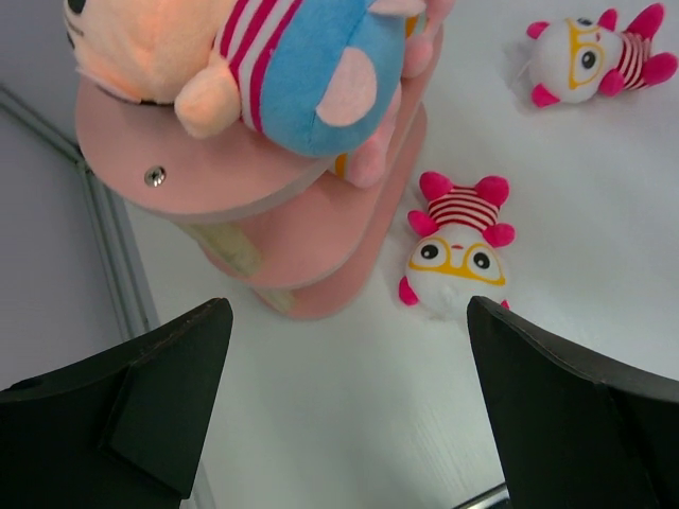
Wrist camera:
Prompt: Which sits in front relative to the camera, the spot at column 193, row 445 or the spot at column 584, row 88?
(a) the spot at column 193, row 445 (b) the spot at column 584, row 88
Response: (a)

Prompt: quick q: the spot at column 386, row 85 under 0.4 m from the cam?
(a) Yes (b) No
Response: (a)

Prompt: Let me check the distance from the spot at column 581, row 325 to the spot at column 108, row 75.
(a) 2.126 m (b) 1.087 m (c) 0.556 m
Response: (c)

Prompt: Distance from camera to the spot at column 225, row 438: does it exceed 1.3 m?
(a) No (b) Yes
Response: (a)

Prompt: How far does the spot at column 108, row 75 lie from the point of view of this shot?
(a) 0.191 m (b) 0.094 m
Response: (a)

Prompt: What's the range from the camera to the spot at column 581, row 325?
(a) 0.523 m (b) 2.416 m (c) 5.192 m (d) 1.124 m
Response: (a)

